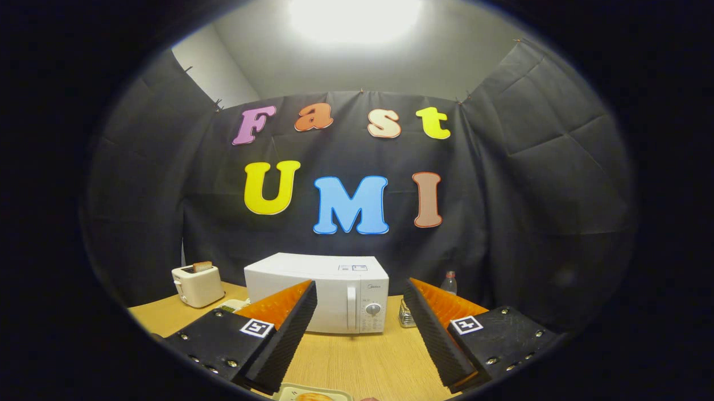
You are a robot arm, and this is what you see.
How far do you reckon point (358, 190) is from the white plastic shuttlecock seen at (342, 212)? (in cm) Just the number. not visible
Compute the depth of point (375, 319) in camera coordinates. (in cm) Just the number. 39.5
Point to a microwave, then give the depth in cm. (327, 291), 40.0 cm
